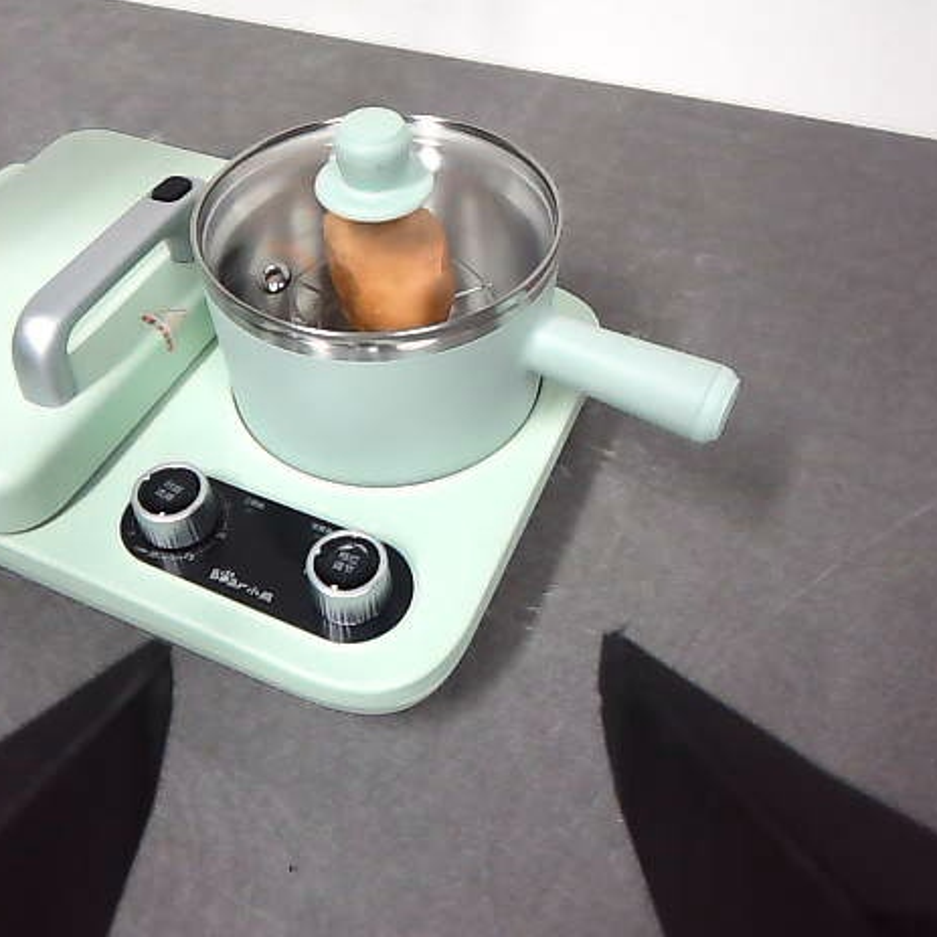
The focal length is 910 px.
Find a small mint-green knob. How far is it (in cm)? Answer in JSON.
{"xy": [375, 150], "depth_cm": 35.4}
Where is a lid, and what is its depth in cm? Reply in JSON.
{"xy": [383, 211], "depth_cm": 36.3}
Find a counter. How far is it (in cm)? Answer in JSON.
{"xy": [850, 632], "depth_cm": 40.8}
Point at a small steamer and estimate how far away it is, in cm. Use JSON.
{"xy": [383, 401], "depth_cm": 36.4}
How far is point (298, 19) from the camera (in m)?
0.82
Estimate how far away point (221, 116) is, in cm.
73.1
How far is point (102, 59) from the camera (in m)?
0.80
